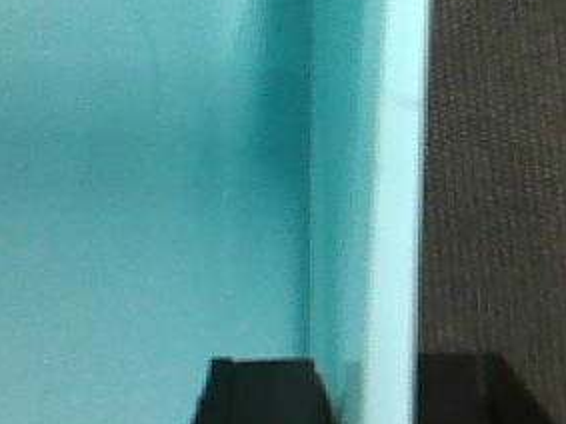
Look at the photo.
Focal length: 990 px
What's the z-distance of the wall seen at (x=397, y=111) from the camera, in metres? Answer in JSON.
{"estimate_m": 0.097}
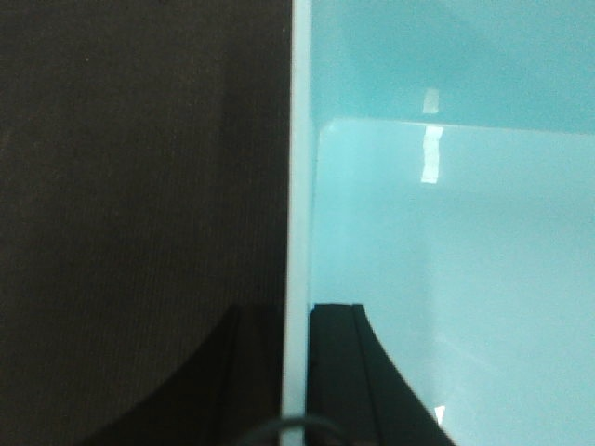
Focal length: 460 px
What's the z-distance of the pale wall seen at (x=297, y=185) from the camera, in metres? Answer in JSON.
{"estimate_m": 0.099}
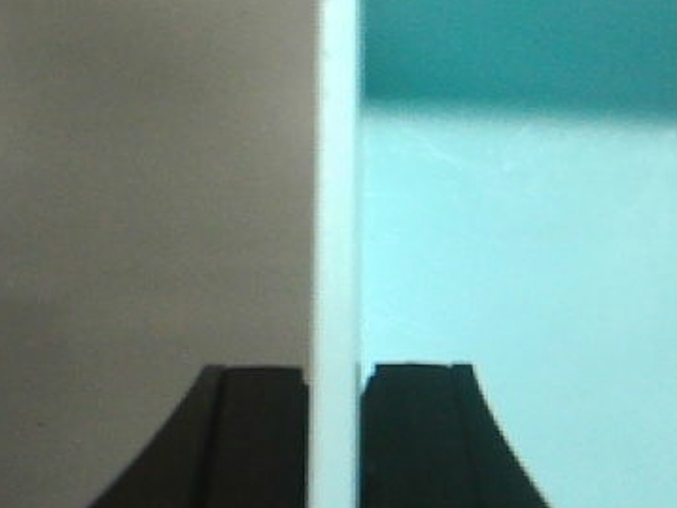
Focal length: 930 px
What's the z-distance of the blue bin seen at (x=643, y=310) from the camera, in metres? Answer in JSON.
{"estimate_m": 0.206}
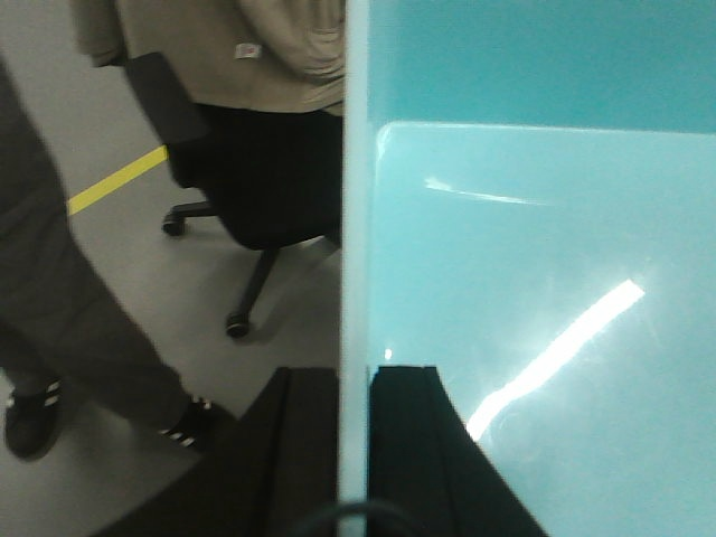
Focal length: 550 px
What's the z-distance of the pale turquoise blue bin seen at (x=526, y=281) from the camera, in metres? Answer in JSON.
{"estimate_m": 0.214}
